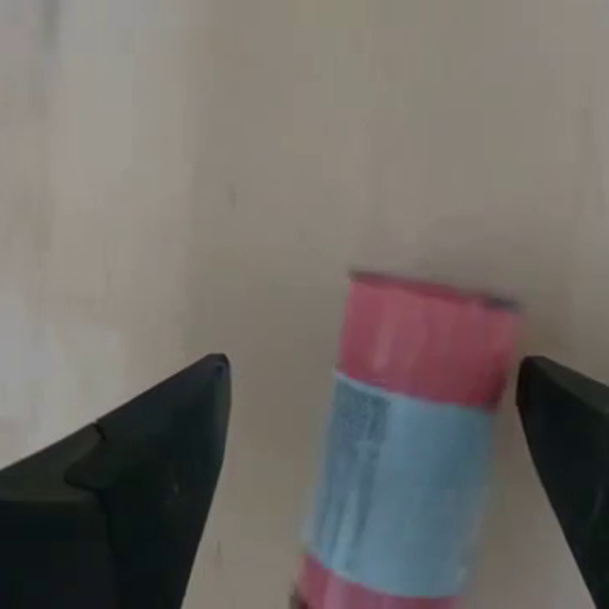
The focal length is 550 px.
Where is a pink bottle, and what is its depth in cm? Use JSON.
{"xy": [410, 447], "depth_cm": 9.3}
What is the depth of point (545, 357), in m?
0.11
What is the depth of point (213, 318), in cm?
13.9
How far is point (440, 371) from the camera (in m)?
0.09
